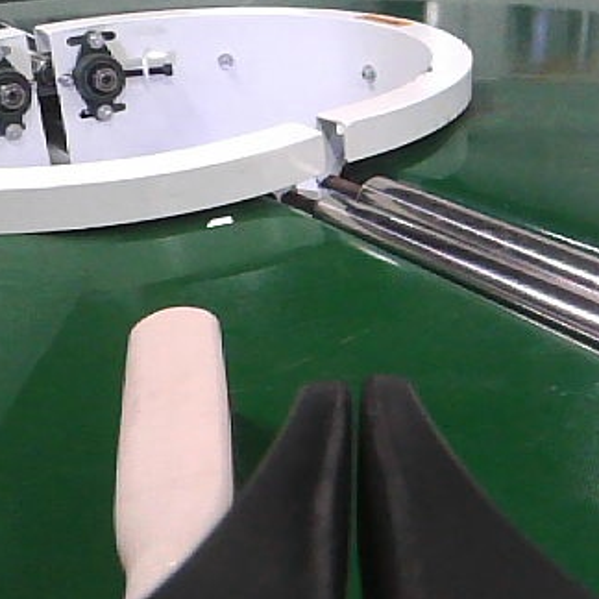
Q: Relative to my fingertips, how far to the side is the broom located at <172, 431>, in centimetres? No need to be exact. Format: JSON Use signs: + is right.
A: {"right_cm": -6}
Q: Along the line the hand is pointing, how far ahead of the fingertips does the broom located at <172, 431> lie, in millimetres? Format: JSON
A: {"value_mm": 161}
